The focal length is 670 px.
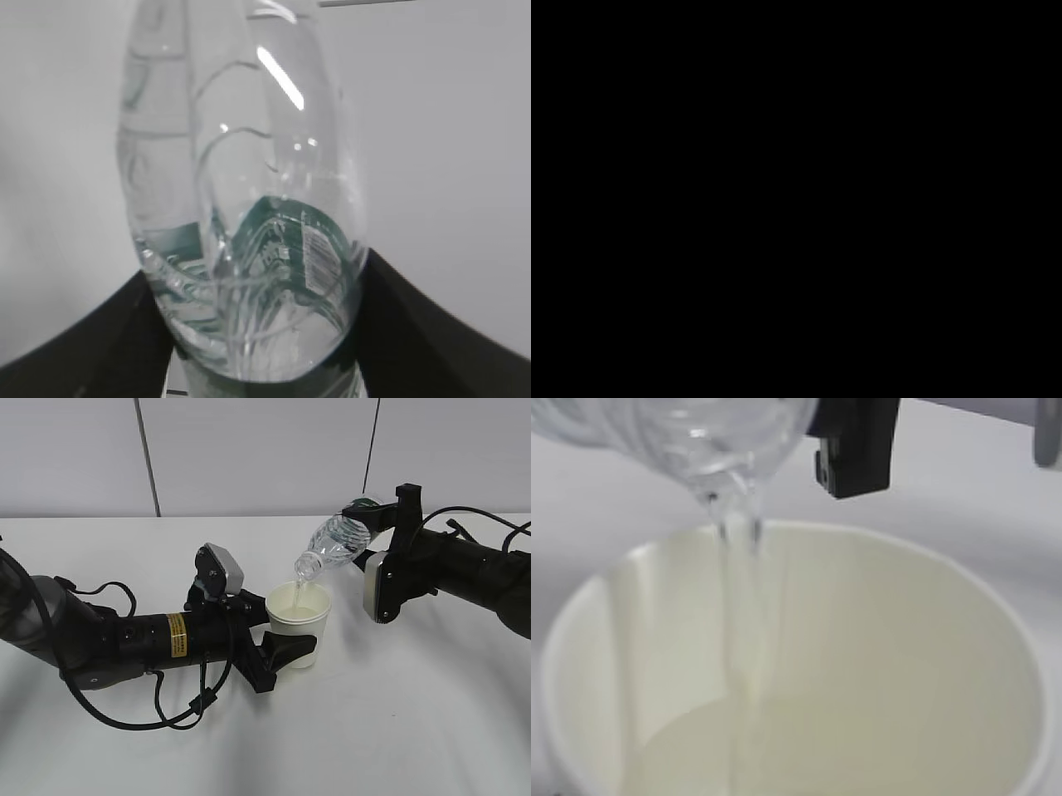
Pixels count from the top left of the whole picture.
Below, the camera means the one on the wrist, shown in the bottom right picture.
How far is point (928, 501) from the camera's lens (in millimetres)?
423

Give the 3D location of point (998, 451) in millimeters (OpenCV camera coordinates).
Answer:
(154, -111, 526)

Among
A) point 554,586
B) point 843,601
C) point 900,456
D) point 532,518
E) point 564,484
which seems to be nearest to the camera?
point 843,601

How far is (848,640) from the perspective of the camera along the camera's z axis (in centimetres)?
13.0

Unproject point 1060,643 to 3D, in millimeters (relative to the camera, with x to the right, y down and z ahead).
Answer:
(115, 21, 299)

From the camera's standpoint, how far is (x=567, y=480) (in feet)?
1.237

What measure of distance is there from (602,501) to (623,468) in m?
0.048

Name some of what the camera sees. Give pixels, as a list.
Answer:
- water (740,660)

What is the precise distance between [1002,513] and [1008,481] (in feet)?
0.197

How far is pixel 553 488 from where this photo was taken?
14.42 inches

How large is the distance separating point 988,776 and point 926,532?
29.0 cm

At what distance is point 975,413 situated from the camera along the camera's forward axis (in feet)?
2.021

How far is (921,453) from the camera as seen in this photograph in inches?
19.76

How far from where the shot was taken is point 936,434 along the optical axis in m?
0.548

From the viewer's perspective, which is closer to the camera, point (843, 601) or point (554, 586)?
point (843, 601)

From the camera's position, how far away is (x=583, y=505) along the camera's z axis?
1.160 ft

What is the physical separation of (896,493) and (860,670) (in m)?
0.310

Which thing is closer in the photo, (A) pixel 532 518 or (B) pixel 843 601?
(B) pixel 843 601
